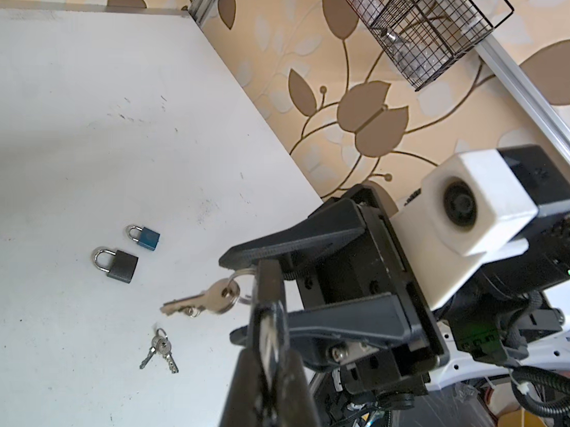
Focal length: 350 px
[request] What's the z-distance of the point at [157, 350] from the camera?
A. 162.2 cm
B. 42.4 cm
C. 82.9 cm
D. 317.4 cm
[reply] B
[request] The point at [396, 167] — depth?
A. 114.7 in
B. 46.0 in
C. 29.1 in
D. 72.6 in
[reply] C
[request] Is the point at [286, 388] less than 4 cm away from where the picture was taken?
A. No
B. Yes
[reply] A
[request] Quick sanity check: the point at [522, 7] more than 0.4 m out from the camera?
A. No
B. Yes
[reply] B
